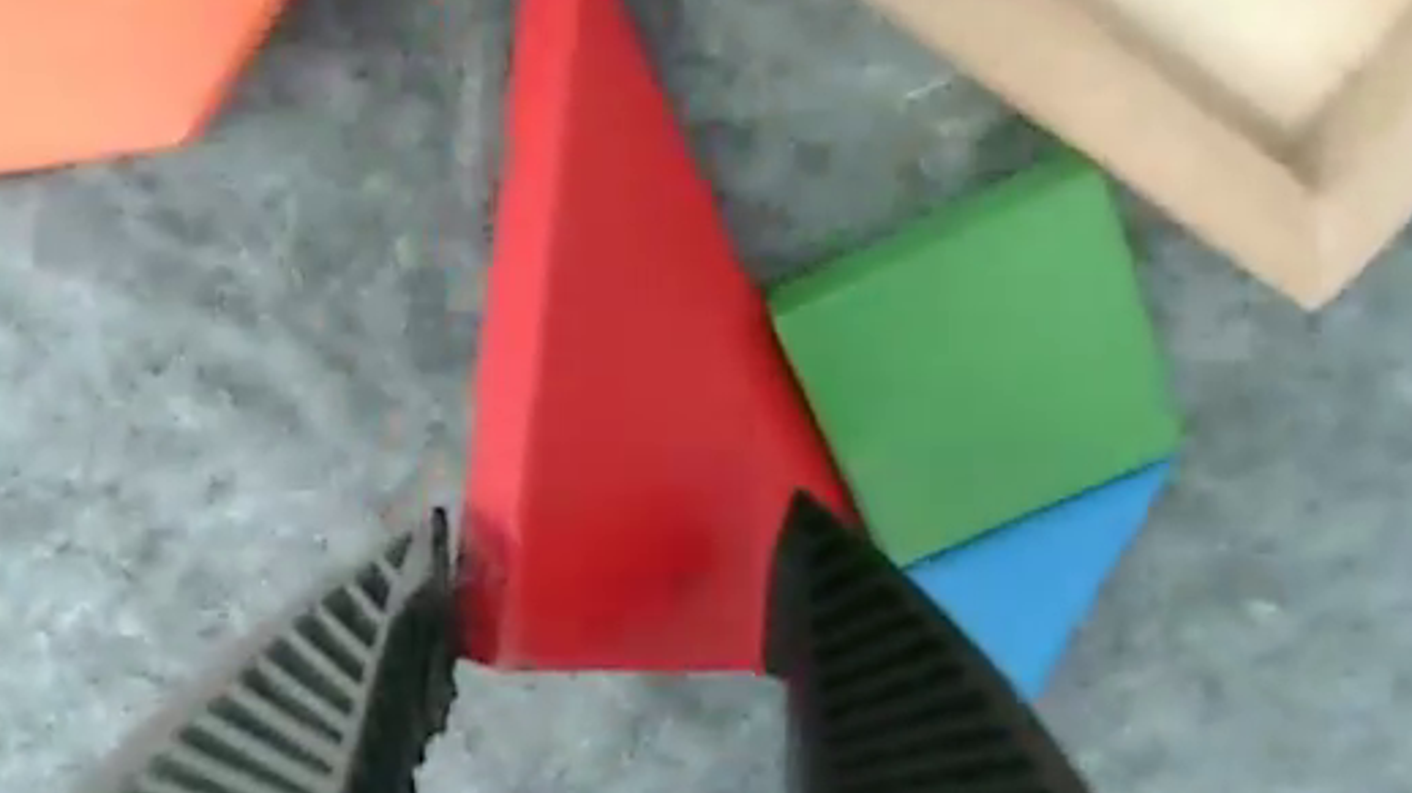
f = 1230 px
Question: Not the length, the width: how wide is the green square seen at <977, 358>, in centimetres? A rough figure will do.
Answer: 4 cm

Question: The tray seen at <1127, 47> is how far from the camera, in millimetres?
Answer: 125 mm

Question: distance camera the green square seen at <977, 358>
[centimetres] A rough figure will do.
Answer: 13 cm

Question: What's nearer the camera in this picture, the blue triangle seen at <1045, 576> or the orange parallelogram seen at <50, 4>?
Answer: The orange parallelogram

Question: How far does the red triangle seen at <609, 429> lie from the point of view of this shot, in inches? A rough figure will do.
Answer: 5 in

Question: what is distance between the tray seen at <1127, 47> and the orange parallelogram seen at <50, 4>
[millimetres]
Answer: 105 mm

